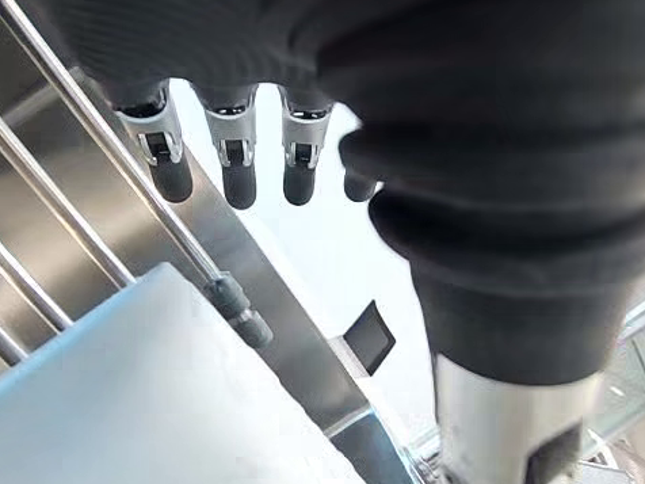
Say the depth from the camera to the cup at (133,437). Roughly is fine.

8 centimeters.

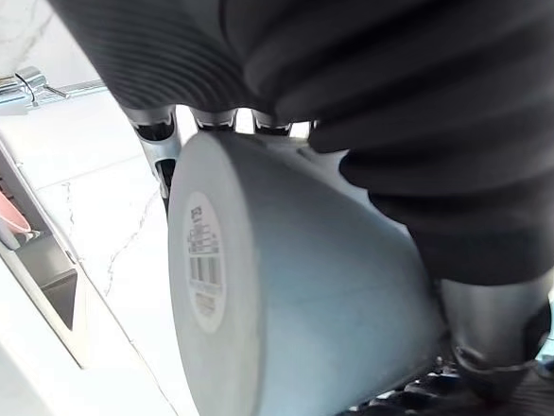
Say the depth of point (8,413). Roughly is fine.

12 centimeters.

